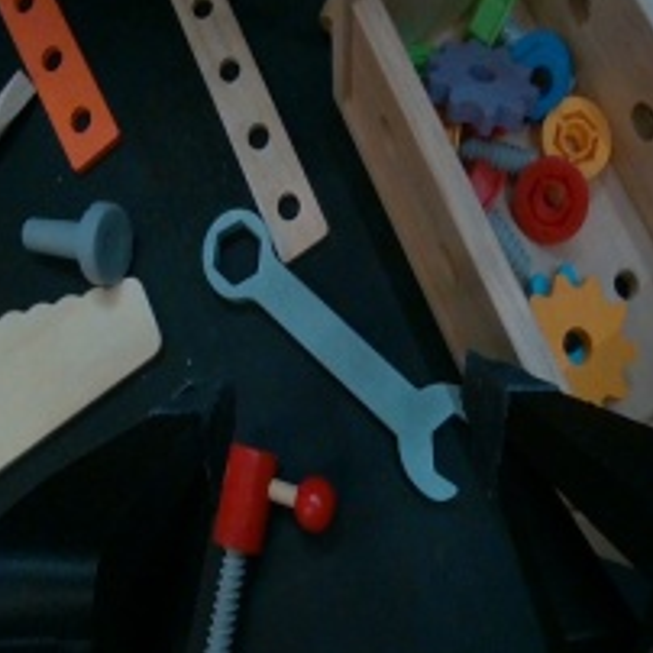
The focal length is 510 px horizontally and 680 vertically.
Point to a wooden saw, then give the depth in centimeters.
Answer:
(24, 383), 25.7 centimeters

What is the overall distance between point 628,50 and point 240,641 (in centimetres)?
26.6

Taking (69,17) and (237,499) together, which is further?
(69,17)

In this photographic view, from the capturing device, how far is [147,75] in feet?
0.937

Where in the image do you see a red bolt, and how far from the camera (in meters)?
(250, 528), 0.224 meters

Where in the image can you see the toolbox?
[525,140]

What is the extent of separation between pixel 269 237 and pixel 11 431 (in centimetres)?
15.0

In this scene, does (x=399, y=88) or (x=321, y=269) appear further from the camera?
(x=321, y=269)

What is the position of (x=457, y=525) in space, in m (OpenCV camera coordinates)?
(0.063, 0.071, 0.243)

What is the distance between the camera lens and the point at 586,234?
253 millimetres

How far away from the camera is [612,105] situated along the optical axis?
241 mm

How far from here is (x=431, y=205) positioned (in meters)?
0.214

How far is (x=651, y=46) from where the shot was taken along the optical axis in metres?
0.210

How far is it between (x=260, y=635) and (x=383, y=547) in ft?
0.214

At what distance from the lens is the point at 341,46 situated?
234 millimetres

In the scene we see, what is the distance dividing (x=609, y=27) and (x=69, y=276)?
0.915ft

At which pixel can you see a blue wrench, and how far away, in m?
[331, 334], 0.255 m

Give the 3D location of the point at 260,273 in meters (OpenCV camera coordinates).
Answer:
(-0.034, -0.021, 0.261)

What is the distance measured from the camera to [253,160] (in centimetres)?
27.4

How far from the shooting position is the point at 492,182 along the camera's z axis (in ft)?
0.787
